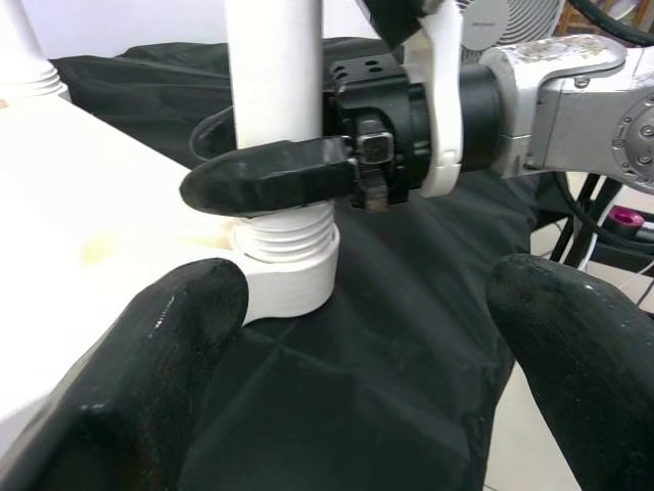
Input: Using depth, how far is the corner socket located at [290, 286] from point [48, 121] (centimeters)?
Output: 25.8 centimeters.
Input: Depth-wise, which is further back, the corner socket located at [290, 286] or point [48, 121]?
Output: Point [48, 121].
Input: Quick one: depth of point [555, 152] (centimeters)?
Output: 17.7 centimeters.
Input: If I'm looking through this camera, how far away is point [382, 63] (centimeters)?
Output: 16.9 centimeters.
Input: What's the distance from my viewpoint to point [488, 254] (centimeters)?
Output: 26.2 centimeters.
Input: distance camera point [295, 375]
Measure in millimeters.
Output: 186 millimeters.
